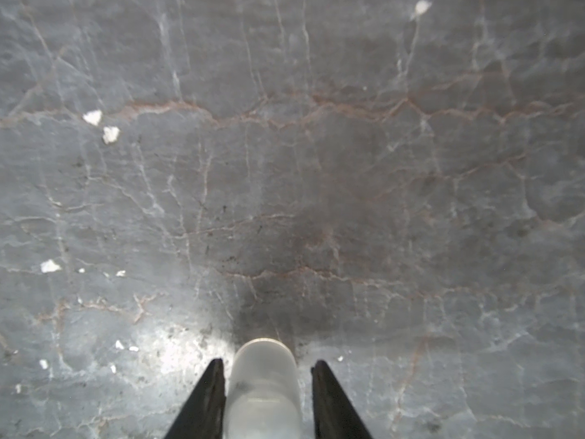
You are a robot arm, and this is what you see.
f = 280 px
Which one is farther, camera-wise: the point at (x=576, y=350) or the point at (x=225, y=210)?
Answer: It's the point at (x=576, y=350).
From the camera, how far is the small translucent cap near (x=262, y=404)?
Answer: 80 mm or so.
How far does the point at (x=199, y=275) lie from the point of view of this shot?
Answer: I'd estimate 100 mm.
